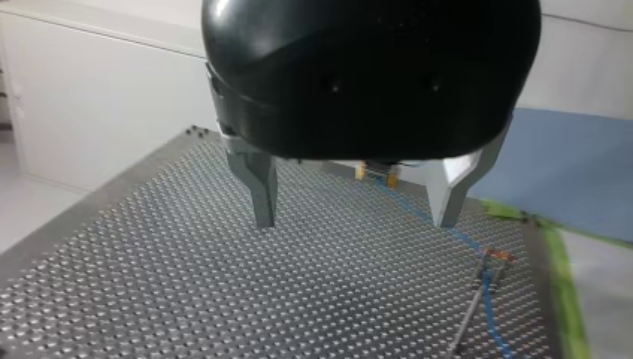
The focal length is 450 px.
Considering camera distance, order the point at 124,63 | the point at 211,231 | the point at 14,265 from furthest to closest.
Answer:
the point at 124,63
the point at 211,231
the point at 14,265

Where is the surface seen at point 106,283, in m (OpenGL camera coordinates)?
(-0.290, -0.121, -0.614)

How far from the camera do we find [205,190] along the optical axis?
850 millimetres

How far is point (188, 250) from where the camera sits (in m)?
0.70

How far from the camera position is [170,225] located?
29.29 inches

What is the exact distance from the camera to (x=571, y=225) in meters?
1.00

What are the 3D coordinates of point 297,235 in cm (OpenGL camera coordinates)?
(-4.1, -7.2, -78.0)

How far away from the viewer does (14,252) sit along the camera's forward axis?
632mm

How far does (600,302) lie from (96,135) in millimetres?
1714

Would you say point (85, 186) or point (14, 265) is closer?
point (14, 265)

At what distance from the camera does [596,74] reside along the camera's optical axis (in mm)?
1420

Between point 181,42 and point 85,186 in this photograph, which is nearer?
point 181,42

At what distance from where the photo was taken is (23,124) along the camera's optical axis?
5.938ft

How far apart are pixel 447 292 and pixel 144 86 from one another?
1.32 meters

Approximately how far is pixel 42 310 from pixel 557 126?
1.27 m

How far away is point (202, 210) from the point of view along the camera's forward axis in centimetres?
79.5

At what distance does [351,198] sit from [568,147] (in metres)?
0.67

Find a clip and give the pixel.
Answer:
(497,259)
